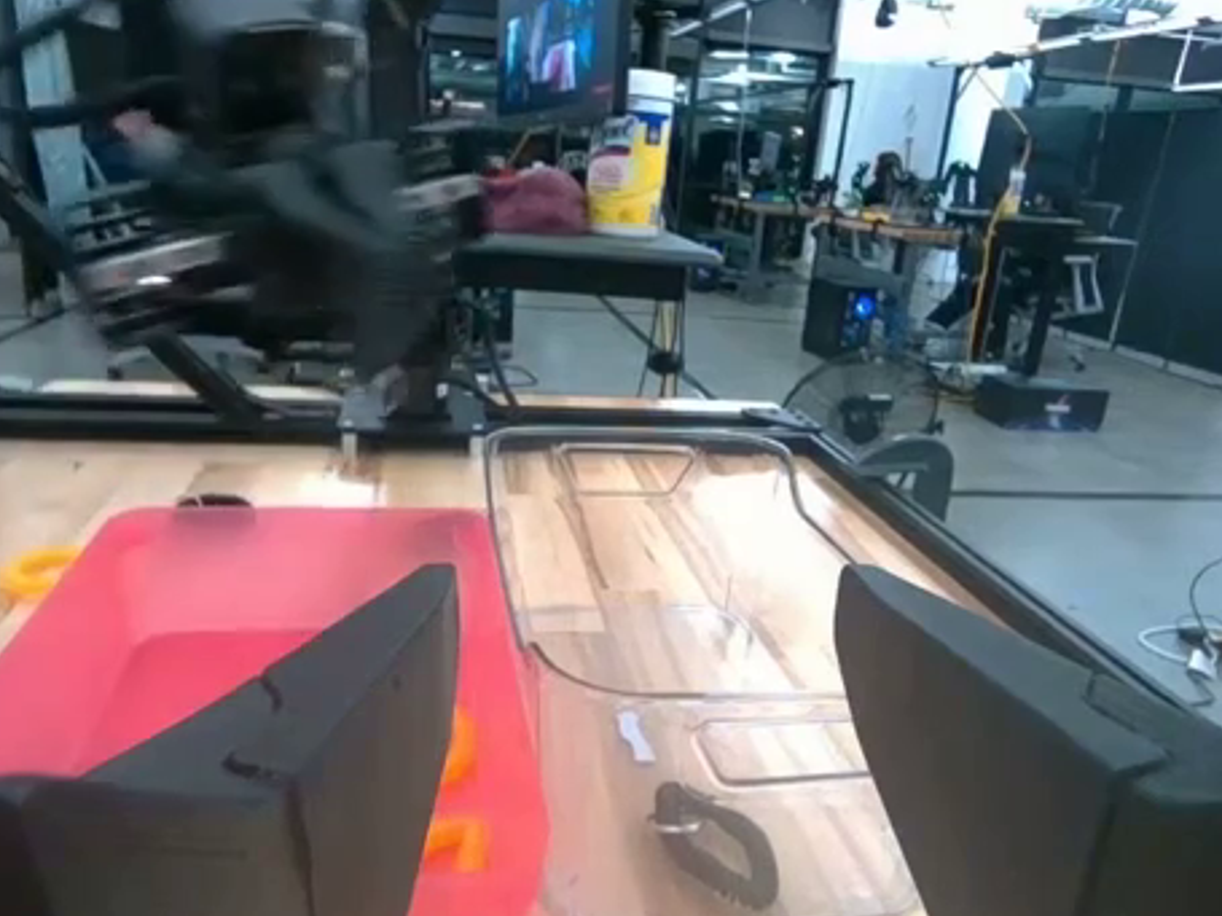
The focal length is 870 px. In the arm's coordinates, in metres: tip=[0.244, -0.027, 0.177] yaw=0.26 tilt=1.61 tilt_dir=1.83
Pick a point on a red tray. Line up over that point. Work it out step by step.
Red tray: pixel (189, 597)
Where the gripper would land: below the picture
Gap right in the picture ~ -0.192 m
Gap up in the picture ~ 0.300 m
Picture right, in the arm's axes = (cos(yaw), sin(yaw)) = (cos(0.26), sin(0.26)) = (0.966, 0.257)
Picture up, in the arm's axes = (-sin(yaw), cos(yaw)) = (-0.257, 0.966)
Move = gap right * picture right + gap up * picture up = -0.192 * (0.966, 0.257) + 0.300 * (-0.257, 0.966) = (-0.263, 0.240) m
New position = tip + move = (0.244, -0.027) + (-0.263, 0.240) = (-0.019, 0.213) m
Distance to move = sqrt((-0.263)**2 + 0.240**2) = 0.356 m
Lined up before moving (within 0.02 m)? 0.356 >= 0.02, so no
